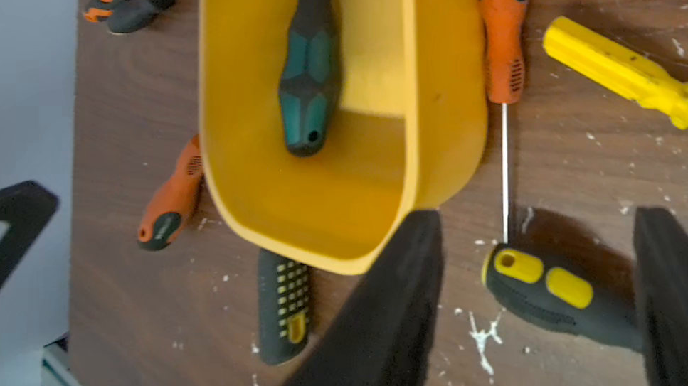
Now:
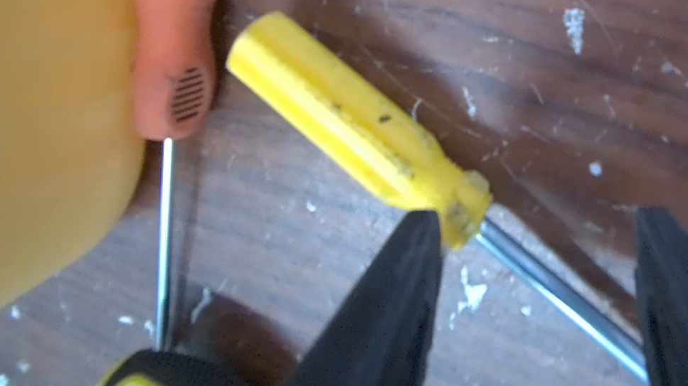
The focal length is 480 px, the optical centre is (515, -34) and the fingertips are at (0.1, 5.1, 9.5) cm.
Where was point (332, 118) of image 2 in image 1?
[606, 60]
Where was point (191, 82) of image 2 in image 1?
[517, 68]
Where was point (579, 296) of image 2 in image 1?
out of view
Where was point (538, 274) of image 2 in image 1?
out of view
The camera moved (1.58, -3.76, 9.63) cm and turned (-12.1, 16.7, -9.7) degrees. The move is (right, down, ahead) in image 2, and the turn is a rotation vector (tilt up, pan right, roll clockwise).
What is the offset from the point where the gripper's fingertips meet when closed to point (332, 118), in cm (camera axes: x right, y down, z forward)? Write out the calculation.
Match in image 1: (606, 60)
Lens distortion: small
Without the rotation = (606, 60) rotated by (12.1, -16.7, 9.7) degrees = (456, -41)
Disparity in y = -41 - 118 = -159 px
Pixels from centre = -41 - (-34) = -7 px
Depth = (focal length × move down - pixels from centre × move ahead) / disparity = (480 × (-3.76) - (-7) × 9.63) / (-159) = (-1804.8 - (-67.41)) / (-159) = -1737.39 / (-159) = 10.9 cm
Right of the camera ≈ -4.2 cm
Down from the camera ≈ 3.2 cm
Offset = (right, down, depth) - fingertips = (-4.2, 3.2, 10.9) - (0.1, 5.1, 9.5) = (-4.3, -1.9, 1.4) cm
Would closing now pinch that exact spot? no
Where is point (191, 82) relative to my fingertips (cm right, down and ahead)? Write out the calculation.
Match in image 1: (517, 68)
Lens distortion: small
Without the rotation = (517, 68) rotated by (12.1, -16.7, 9.7) degrees = (366, -46)
Disparity in x = 366 - 191 = 175 px
Pixels from centre = 366 - 515 = -149 px
Depth = (focal length × move right - pixels from centre × move ahead) / disparity = (480 × 1.58 - (-149) × 9.63) / 175 = (758.4 - (-1434.87)) / 175 = 2193.27 / 175 = 12.5 cm
Right of the camera ≈ -8.5 cm
Down from the camera ≈ 2.8 cm
Offset = (right, down, depth) - fingertips = (-8.5, 2.8, 12.5) - (0.1, 5.1, 9.5) = (-8.6, -2.3, 3.0) cm
Would closing now pinch that exact spot? no
